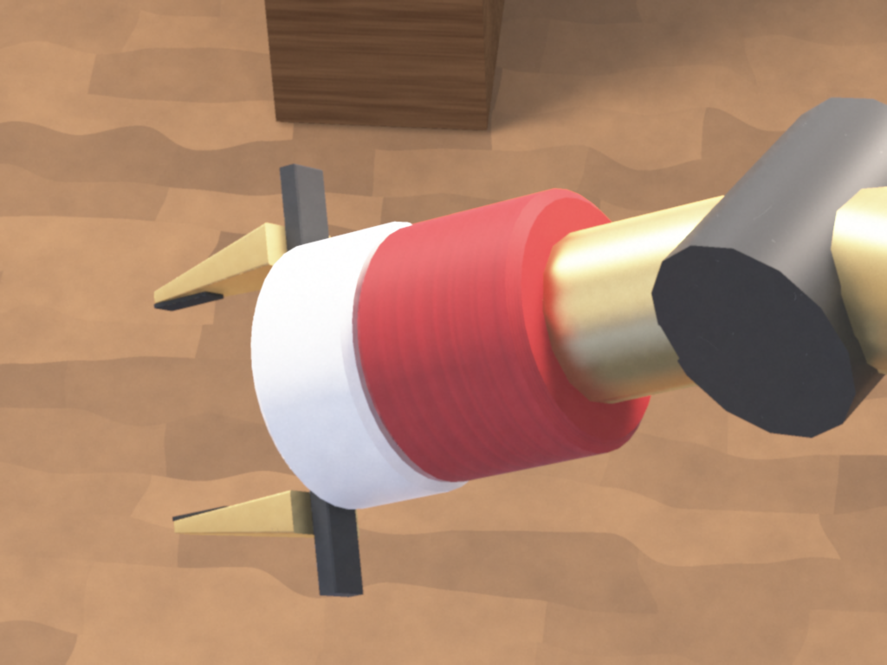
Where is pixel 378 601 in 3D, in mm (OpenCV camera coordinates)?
(-44, 181, 2364)

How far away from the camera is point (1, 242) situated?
261.7 cm

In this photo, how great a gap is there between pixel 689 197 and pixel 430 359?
1.720 m

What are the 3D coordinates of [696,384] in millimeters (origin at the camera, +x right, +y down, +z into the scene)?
(65, 13, 900)

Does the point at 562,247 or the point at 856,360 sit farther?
the point at 562,247

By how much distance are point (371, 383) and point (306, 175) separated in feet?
0.279

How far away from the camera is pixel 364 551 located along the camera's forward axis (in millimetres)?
2395

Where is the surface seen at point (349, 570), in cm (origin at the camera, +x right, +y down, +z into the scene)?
(-2.6, 6.6, 96.9)

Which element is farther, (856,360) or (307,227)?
(307,227)

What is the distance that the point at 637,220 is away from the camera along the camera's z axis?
0.915m

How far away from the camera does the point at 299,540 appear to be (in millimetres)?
2404

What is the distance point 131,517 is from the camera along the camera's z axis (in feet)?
7.952

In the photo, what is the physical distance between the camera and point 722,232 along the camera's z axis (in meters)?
0.865

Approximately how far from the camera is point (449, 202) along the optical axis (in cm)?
262.9

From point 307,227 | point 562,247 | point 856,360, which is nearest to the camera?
point 856,360

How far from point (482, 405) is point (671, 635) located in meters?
1.439

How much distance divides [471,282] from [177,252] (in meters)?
1.704

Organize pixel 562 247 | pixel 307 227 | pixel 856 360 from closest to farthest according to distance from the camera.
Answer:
pixel 856 360 → pixel 562 247 → pixel 307 227

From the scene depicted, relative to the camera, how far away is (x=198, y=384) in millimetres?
2508

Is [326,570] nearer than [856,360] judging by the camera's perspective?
No

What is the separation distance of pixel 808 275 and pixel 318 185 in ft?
0.617

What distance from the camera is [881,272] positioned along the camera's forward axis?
84.5cm

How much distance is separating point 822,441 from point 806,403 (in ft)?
5.194
